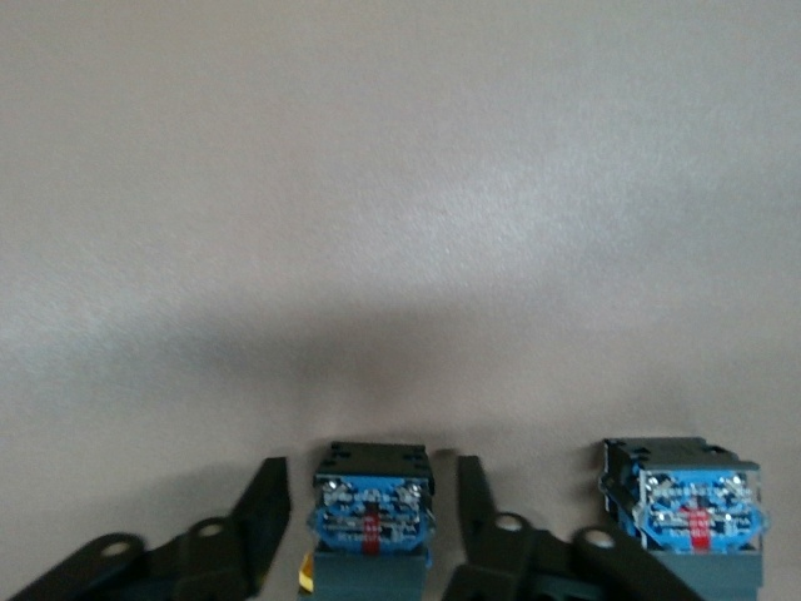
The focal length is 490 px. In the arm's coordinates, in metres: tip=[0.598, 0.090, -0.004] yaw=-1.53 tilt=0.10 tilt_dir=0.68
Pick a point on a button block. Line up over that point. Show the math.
Button block: at (372, 512)
Spot straight below the gripper: (371, 478)
Gap right in the image ≈ 0.003 m
Gap up in the image ≈ 0.002 m
Image right, in the arm's axes = (cos(yaw), sin(yaw)) = (cos(-1.53), sin(-1.53)) = (0.041, -0.999)
Image up, in the arm's axes = (-sin(yaw), cos(yaw)) = (0.999, 0.041)
Move = gap right * image right + gap up * image up = 0.003 * (0.041, -0.999) + 0.002 * (0.999, 0.041) = (0.002, -0.003) m
Target = tip + move = (0.598, 0.090) + (0.002, -0.003) = (0.600, 0.087) m
Distance to move = sqrt(0.002^2 + (-0.003)^2) = 0.004 m
Lined up before moving (within 0.02 m)? 0.004 < 0.02, so yes
